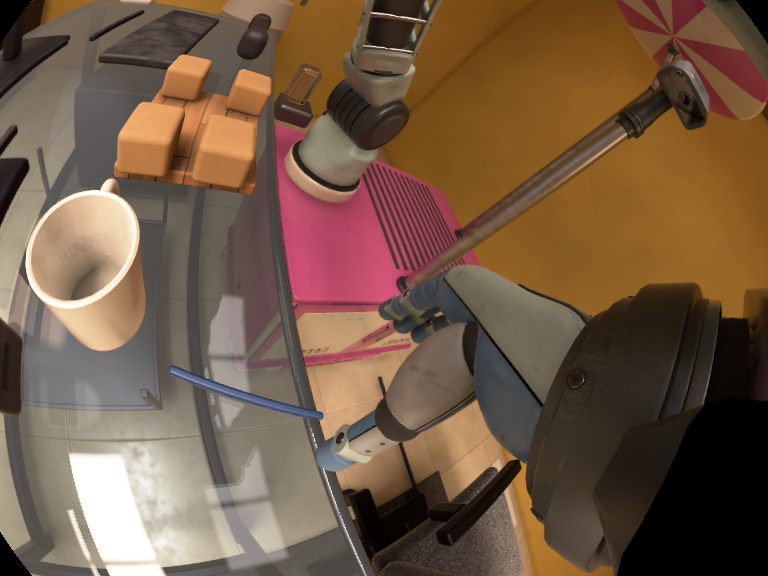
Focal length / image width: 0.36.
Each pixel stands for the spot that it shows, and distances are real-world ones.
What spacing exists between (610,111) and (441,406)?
1982 mm

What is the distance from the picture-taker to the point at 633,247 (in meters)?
1.01

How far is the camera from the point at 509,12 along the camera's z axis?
129.4 centimetres

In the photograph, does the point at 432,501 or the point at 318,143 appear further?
the point at 432,501

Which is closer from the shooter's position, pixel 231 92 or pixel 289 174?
pixel 231 92

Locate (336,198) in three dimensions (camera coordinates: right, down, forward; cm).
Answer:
(-10.4, -19.6, 57.3)

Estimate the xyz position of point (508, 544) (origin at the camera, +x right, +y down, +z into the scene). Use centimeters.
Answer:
(41.8, 86.1, 56.2)

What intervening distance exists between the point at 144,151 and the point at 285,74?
2.12m

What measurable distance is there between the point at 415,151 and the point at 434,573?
2570mm

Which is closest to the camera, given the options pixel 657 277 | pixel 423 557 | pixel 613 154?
pixel 423 557

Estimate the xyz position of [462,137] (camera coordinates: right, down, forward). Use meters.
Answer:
(0.607, -1.164, 1.842)

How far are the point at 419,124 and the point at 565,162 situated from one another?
2236 millimetres

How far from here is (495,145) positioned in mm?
1640

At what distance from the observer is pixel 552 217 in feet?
4.51

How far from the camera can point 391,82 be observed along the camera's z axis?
0.35 m

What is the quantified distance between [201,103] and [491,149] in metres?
1.86

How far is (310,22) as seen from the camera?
1223mm

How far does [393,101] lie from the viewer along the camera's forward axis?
0.42 meters

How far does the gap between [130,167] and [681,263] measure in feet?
6.15

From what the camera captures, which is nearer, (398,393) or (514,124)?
(398,393)

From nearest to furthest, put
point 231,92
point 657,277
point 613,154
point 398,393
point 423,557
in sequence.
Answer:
point 398,393 < point 231,92 < point 423,557 < point 657,277 < point 613,154

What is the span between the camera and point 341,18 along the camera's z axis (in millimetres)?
1255

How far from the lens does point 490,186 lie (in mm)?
1686
